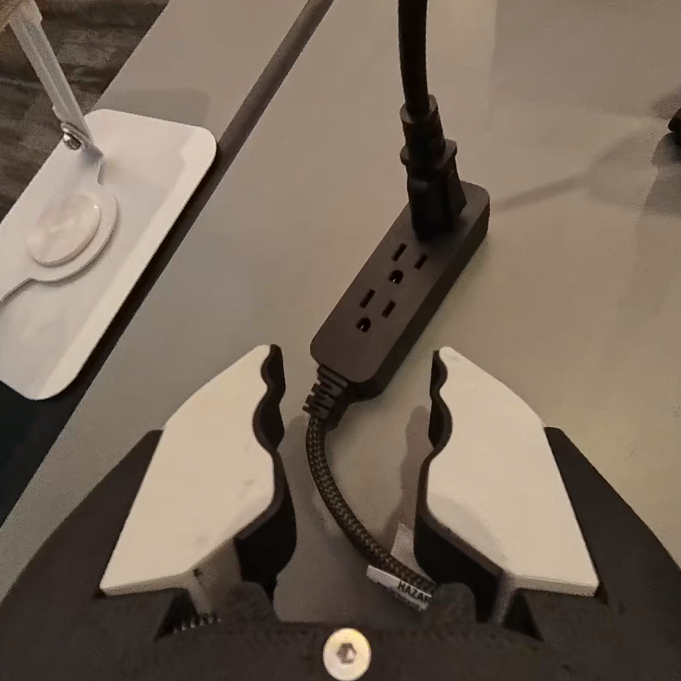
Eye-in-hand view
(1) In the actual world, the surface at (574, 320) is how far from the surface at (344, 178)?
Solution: It's about 16.3 cm.
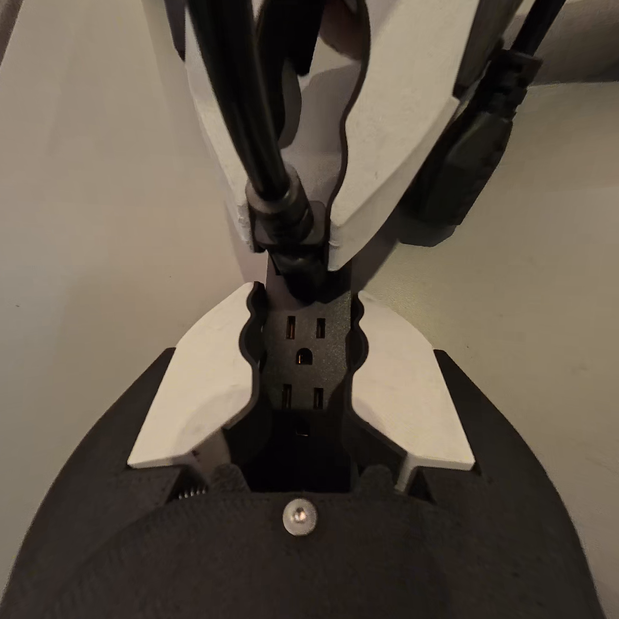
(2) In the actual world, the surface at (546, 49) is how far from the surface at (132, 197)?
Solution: It's about 26.3 cm.
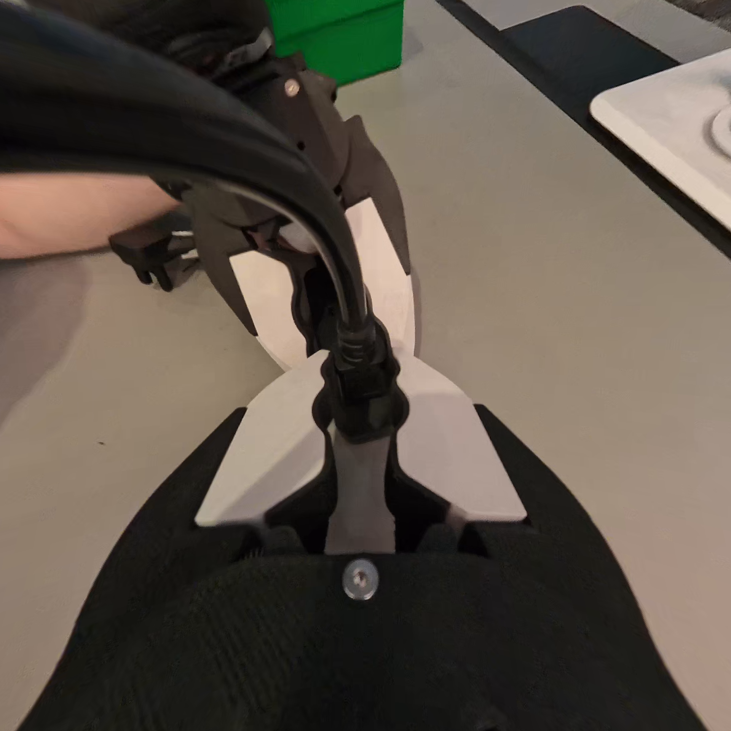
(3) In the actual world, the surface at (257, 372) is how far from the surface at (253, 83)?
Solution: It's about 14.9 cm.
